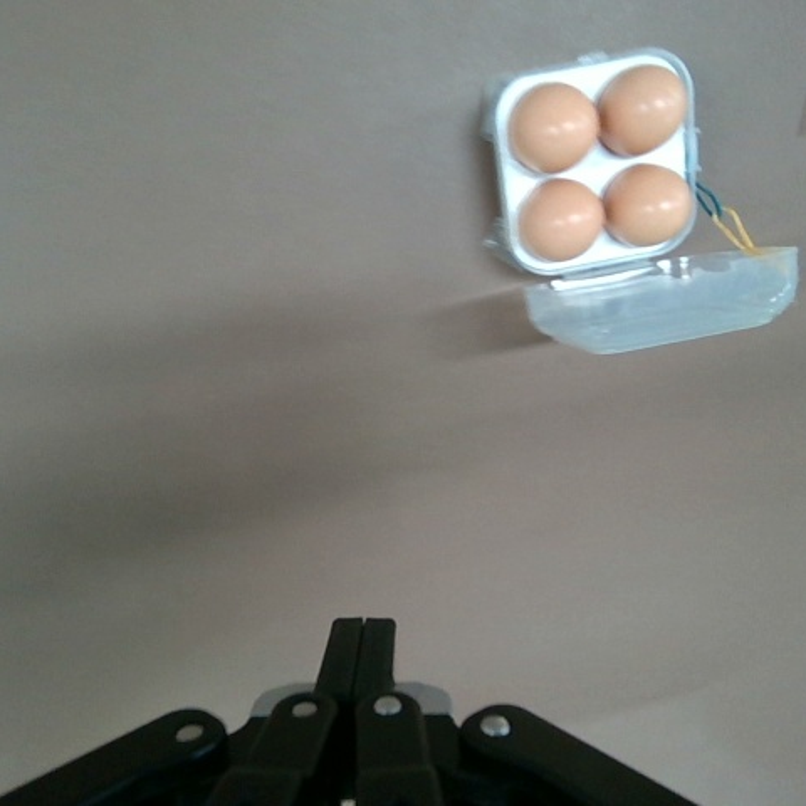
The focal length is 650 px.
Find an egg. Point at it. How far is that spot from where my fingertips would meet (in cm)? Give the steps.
Where the fingertips would meet: pixel (364, 656), depth ≈ 16.4 cm
Egg: pixel (554, 118), depth ≈ 30.5 cm
Ahead = object depth - fingertip depth = 30.5 - 16.4 = 14.1 cm
Right of the fingertips ≈ 8.1 cm
Down from the fingertips ≈ -20.0 cm
Straight-line distance = √(ahead² + right² + down²) = √(14.1² + 8.1² + (-20.0)²) = 25.8 cm
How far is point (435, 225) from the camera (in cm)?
36.8
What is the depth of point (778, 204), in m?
0.382
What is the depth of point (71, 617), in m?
0.431
